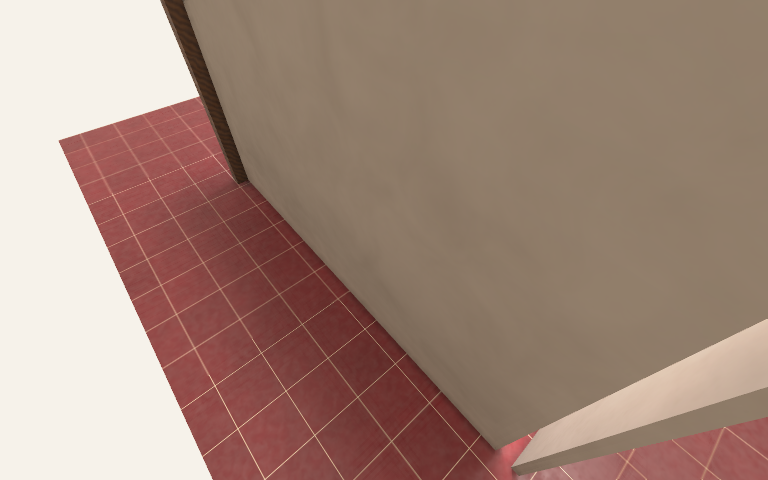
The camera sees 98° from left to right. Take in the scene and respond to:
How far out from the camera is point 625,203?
656mm

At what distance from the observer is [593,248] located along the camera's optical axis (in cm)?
75.8

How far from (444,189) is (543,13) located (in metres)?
0.523

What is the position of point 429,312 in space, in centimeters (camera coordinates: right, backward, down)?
(21.5, -158.2, 34.3)

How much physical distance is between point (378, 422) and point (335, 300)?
82.7cm

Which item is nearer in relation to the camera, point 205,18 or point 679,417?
point 679,417

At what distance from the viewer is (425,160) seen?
105.1 cm

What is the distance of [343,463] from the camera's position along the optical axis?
5.778 feet

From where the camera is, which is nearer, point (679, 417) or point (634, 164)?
point (634, 164)

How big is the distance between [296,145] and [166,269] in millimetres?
1513

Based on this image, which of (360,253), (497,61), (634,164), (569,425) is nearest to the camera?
(634,164)

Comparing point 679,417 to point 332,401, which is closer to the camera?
point 679,417

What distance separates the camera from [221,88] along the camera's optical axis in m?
2.325

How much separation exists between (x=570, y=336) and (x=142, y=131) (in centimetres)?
428.3

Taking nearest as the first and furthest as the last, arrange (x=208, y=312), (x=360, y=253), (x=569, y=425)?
(x=569, y=425), (x=360, y=253), (x=208, y=312)

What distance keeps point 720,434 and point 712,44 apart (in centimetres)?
246.9

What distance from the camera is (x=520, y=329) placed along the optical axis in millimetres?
1114

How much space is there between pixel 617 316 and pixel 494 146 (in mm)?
503

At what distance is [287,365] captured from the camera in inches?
81.48

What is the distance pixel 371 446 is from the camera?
5.949 feet

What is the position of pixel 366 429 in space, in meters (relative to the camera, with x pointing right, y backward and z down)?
(-0.097, -1.864, 1.055)

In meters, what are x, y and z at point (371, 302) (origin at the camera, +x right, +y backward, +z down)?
(-0.081, -2.170, 0.405)

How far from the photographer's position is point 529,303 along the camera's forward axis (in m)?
1.015
